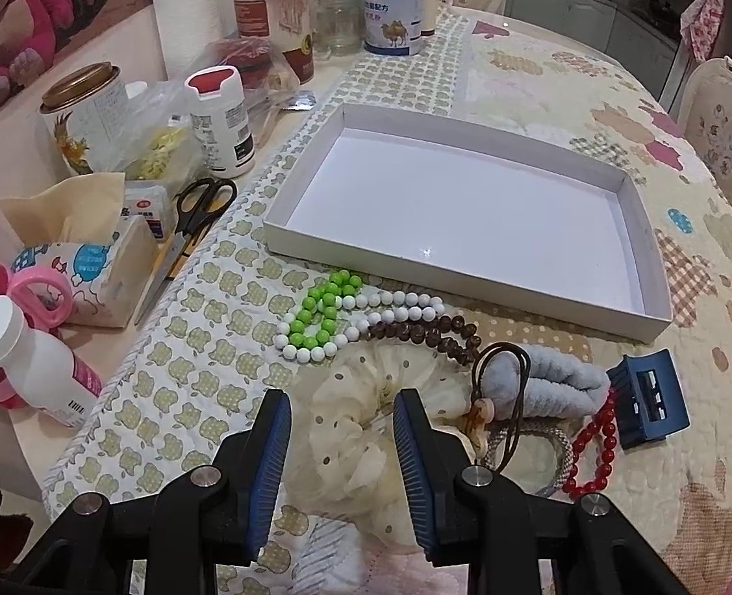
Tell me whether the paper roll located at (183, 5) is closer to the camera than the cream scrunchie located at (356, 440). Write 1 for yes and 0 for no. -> 0
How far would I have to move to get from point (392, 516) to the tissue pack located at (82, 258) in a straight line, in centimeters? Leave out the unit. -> 28
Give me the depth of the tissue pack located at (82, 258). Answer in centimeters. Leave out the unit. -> 25
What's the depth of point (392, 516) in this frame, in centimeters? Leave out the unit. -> 19
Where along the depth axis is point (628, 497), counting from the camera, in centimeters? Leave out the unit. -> 20
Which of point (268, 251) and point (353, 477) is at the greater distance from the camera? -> point (268, 251)
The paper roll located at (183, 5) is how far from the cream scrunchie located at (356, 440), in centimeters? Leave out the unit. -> 50
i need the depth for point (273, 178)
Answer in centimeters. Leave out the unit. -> 37
